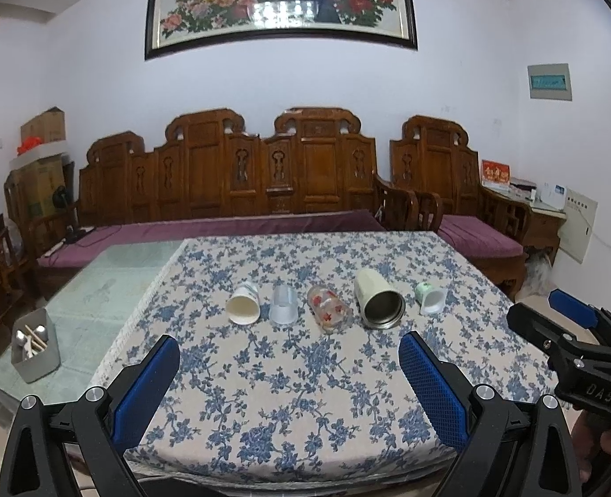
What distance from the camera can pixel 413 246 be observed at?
0.907 m

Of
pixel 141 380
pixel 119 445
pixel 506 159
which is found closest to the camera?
pixel 119 445

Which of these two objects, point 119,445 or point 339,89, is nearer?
point 119,445

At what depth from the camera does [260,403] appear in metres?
0.365

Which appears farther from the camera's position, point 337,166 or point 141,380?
point 337,166

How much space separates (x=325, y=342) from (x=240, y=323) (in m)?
0.181

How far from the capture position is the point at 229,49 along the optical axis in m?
1.330

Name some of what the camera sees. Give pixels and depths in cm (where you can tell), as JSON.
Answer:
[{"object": "clear plastic cup", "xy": [284, 306]}, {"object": "carved wooden sofa", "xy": [272, 180], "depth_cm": 158.6}, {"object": "white paper cup", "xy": [244, 304], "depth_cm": 53.2}, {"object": "steel-lined cream cup", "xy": [378, 300], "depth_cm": 52.9}, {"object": "framed peacock painting", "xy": [281, 3]}, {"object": "grey utensil holder", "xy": [35, 350]}]

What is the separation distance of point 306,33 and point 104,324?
1818 mm

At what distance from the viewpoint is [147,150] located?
1.526 metres

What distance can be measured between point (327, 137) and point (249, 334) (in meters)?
1.363

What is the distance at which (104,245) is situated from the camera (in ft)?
3.976

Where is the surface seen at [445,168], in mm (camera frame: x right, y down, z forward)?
(946, -542, 1609)

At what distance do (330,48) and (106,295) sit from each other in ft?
5.735

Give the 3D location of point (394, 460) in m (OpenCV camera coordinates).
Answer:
(0.136, 0.304, 0.289)

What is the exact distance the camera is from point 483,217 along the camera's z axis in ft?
5.185

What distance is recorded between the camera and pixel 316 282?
0.693 meters

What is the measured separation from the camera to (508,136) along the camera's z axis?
154.9 centimetres
